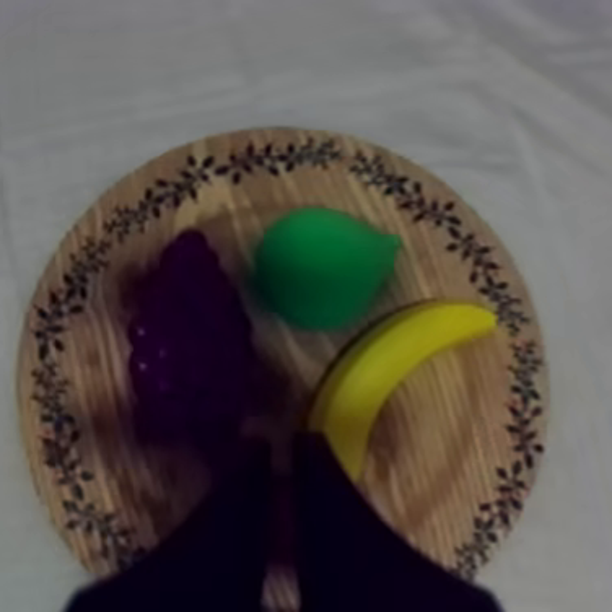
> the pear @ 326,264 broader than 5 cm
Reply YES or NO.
YES.
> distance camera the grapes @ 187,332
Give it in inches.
11.9 in.
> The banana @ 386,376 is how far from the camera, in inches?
12.7 in.
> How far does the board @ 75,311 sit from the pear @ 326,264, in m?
0.140 m.
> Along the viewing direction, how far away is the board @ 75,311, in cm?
33.2 cm.
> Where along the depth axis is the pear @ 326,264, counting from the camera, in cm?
31.2 cm.
